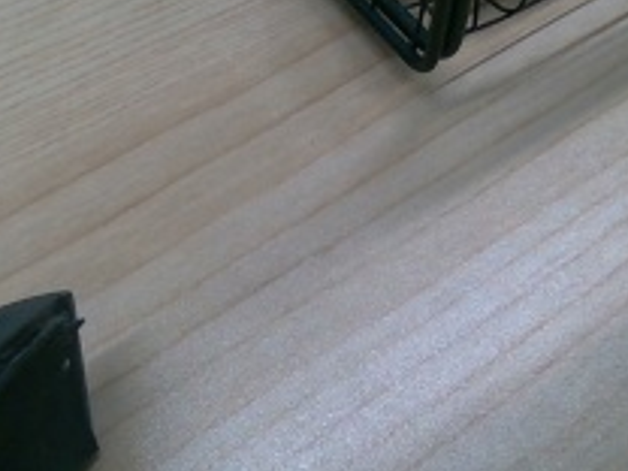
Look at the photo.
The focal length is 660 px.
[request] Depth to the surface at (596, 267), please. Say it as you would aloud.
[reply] eleven centimetres
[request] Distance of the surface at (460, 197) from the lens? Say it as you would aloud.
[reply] eleven centimetres
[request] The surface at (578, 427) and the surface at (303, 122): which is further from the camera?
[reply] the surface at (303, 122)
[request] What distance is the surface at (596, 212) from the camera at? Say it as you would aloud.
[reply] eleven centimetres
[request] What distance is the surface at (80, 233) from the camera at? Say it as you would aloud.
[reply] eleven centimetres
